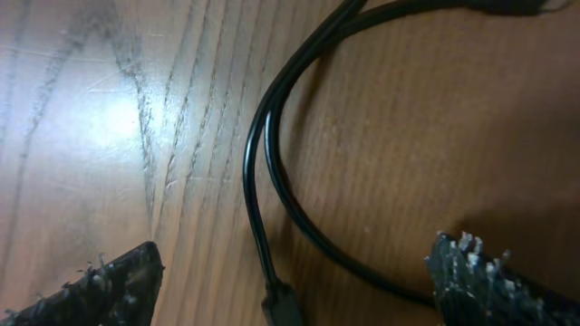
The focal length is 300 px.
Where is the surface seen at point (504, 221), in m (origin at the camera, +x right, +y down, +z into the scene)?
(0.090, 0.025, 0.120)

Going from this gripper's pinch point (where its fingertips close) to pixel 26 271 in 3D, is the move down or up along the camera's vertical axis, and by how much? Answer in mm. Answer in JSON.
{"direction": "down", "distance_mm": 23}

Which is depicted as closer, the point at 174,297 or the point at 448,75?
the point at 448,75

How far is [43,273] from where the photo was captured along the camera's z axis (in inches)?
6.02

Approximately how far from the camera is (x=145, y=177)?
13.9 cm

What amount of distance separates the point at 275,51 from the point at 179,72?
0.044m

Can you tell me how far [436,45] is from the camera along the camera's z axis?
116 mm

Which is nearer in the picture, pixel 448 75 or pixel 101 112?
pixel 448 75

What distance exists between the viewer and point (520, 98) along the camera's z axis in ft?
0.374

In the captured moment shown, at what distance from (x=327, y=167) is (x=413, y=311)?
0.075 metres

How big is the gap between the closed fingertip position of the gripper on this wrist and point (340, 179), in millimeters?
48

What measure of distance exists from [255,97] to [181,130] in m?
0.037

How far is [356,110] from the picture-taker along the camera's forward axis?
0.403 feet

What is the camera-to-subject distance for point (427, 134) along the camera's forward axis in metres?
0.120

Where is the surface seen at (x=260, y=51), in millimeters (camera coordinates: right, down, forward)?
(-11, -47, 125)

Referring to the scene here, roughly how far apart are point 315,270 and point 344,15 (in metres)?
0.110

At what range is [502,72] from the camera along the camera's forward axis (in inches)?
4.49

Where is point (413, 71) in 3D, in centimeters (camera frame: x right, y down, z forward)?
(5.1, -3.7, 11.8)

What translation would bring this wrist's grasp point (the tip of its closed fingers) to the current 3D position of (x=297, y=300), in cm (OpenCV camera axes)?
(0.5, 2.9, 4.0)

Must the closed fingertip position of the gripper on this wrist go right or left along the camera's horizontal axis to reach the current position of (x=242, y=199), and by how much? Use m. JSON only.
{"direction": "left", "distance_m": 0.020}

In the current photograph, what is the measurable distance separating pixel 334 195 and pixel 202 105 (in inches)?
2.78

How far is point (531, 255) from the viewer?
0.395ft

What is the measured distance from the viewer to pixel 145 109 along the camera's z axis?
0.135 metres

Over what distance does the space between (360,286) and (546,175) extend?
88 mm

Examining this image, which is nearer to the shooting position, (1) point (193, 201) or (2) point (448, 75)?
(2) point (448, 75)
